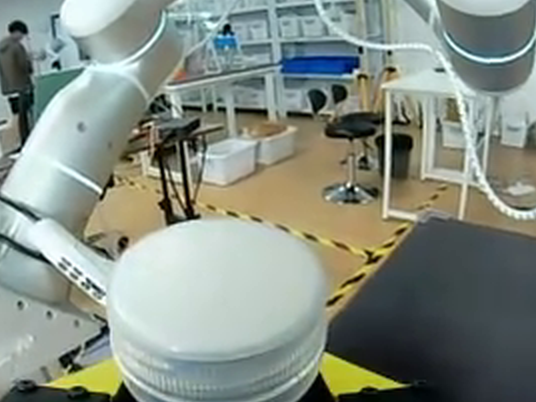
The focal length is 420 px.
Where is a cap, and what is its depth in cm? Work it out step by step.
Location: (215, 307)
Edge pixels: (111, 325), (325, 325)
Span in the image = 325 − 111 = 214 px
True span ≈ 3.9 cm
Distance = focal length × true span ÷ span in the image = 420 × 3.9 ÷ 214 = 7.7 cm
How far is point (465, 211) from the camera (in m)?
2.209
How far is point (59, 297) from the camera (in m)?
0.457
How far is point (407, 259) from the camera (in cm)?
46.2
